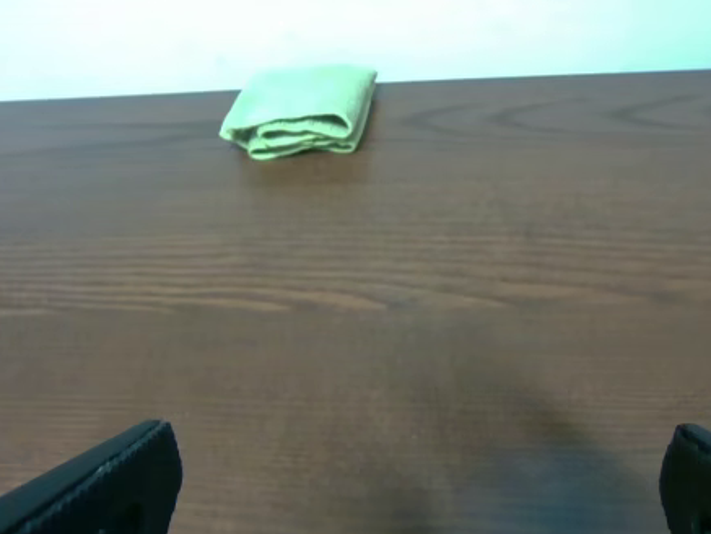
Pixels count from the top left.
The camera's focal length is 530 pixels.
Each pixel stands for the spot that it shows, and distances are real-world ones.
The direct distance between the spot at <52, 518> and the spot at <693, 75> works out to 647 millimetres.
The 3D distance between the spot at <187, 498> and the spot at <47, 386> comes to 123 millimetres.
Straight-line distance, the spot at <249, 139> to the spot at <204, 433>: 282 millimetres.
